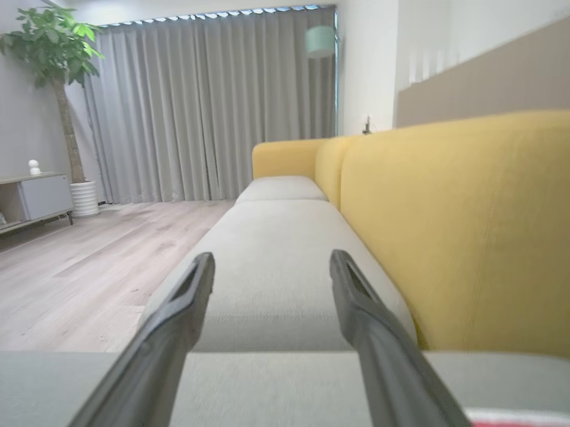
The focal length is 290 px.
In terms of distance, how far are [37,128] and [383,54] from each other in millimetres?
3071

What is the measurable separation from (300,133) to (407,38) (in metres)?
2.010

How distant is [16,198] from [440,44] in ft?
9.841

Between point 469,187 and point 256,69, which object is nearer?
point 469,187

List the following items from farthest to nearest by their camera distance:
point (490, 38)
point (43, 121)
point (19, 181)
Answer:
point (43, 121), point (19, 181), point (490, 38)

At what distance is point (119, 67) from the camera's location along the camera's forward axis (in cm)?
335.1

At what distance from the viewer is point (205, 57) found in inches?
132.04

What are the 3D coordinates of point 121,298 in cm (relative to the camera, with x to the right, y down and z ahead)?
(-74.4, 38.7, 126.1)

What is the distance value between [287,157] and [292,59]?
4.273 feet

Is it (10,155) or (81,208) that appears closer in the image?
(10,155)

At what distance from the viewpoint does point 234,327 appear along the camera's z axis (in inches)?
21.00

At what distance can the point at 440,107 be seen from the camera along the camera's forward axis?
1.197m

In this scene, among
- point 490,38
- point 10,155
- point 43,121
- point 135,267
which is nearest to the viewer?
point 490,38

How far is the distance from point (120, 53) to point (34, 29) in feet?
2.925

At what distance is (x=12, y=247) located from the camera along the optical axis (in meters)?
2.045

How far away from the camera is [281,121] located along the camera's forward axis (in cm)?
350.7

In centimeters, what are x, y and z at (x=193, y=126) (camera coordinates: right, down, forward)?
(-108.3, -103.4, 350.1)

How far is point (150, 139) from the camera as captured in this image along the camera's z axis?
3518mm

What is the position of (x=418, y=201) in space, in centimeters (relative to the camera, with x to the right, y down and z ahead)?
(28.3, -2.5, 63.9)

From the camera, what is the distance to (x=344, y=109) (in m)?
2.990

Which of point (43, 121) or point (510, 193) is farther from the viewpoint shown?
point (43, 121)

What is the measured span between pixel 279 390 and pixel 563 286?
1.490ft

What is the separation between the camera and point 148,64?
3353 millimetres
